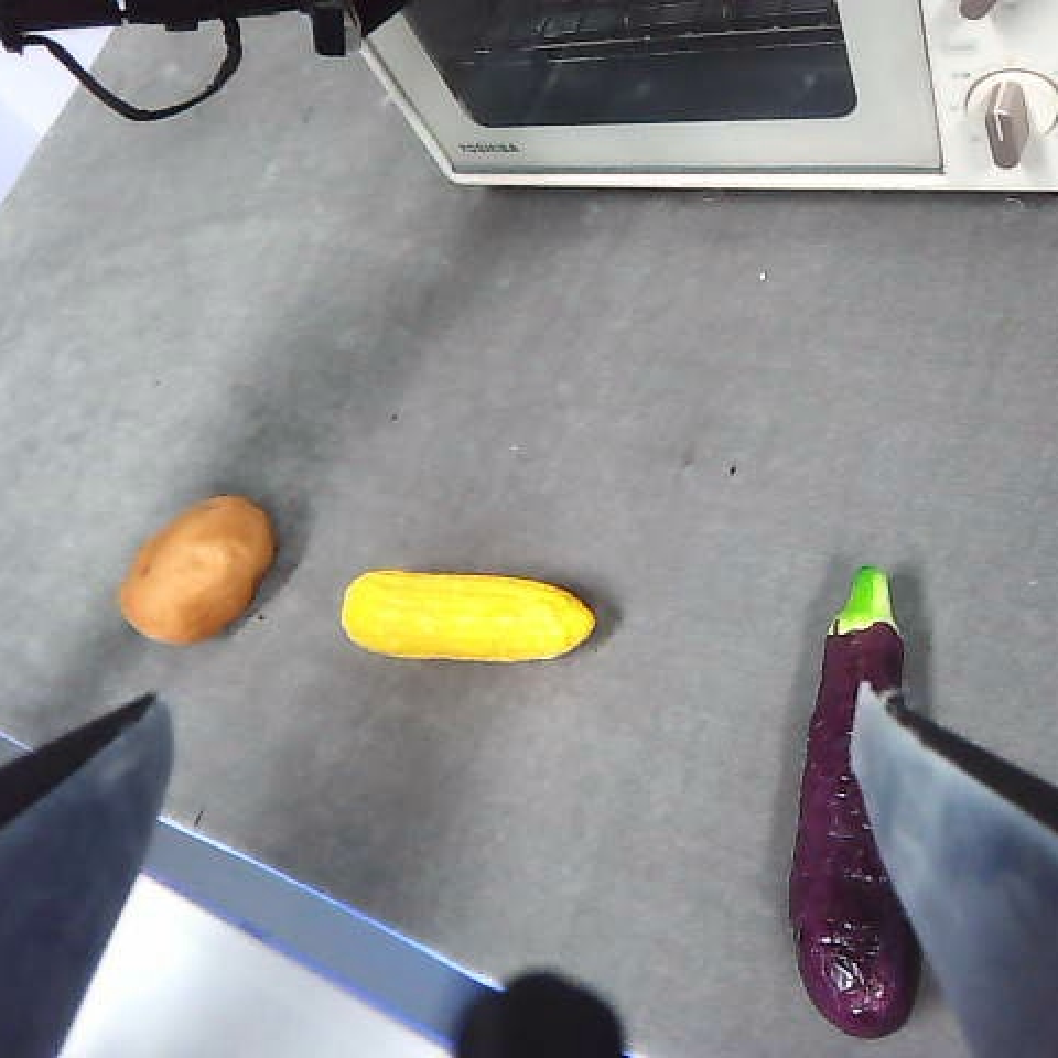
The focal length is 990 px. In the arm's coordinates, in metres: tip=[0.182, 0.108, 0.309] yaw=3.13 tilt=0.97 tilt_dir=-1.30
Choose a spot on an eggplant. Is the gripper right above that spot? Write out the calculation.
Eggplant: at (858, 953)
Spot straight below the gripper: (810, 976)
Gap right in the image ≈ 0.017 m
Gap up in the image ≈ 0.006 m
Image right, in the arm's axes = (cos(yaw), sin(yaw)) = (cos(3.13), sin(3.13)) = (-1.000, 0.012)
Image up, in the arm's axes = (-sin(yaw), cos(yaw)) = (-0.012, -1.000)
Move = gap right × image right + gap up × image up = 0.017 × (-1.000, 0.012) + 0.006 × (-0.012, -1.000) = (-0.017, -0.006) m
New position = tip + move = (0.182, 0.108) + (-0.017, -0.006) = (0.165, 0.102) m
Length of the move = √((-0.017)² + (-0.006)²) = 0.018 m
Lined up (within 0.02 m)? 0.018 < 0.02, so yes
